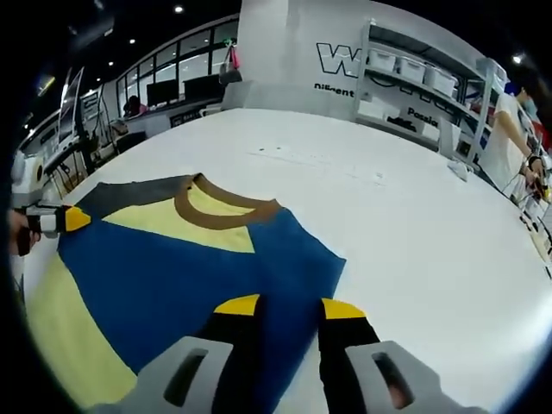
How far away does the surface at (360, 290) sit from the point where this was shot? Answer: 129mm
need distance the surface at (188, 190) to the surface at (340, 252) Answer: 197mm
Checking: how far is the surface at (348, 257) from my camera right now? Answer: 155mm
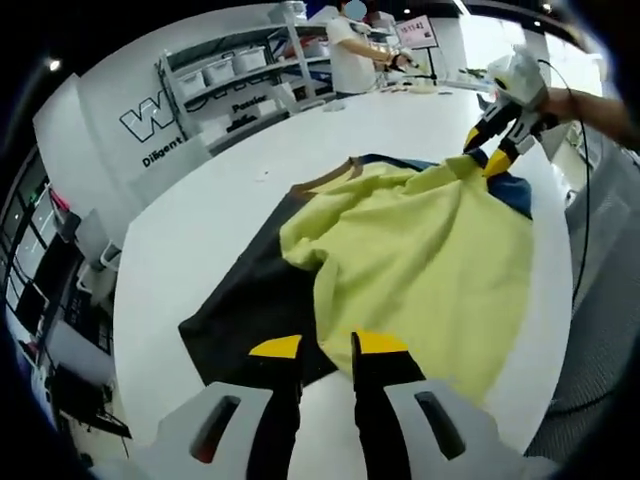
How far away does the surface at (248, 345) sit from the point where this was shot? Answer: 172mm
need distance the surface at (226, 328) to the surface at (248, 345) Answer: 35mm
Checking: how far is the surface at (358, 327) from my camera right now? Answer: 163mm
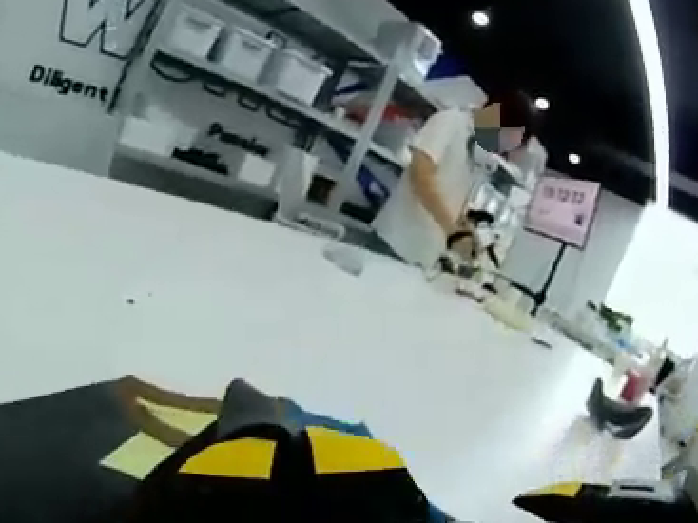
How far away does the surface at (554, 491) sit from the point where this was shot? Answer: 212mm
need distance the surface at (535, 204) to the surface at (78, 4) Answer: 3040mm
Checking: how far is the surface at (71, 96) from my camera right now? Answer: 1847mm
